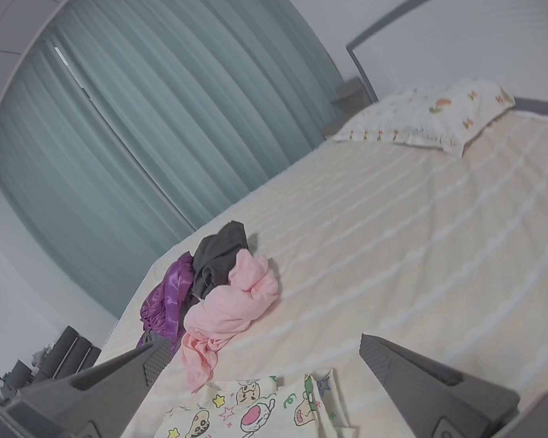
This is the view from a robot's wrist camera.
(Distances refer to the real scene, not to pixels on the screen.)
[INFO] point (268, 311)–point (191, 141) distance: 1.408 m
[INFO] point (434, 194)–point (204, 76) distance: 1.537 m
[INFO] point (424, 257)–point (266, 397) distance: 0.303 m
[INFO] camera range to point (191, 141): 1.391 m
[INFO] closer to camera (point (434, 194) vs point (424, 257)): Point (424, 257)
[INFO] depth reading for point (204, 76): 1.241 m
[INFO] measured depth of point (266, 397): 0.200 m
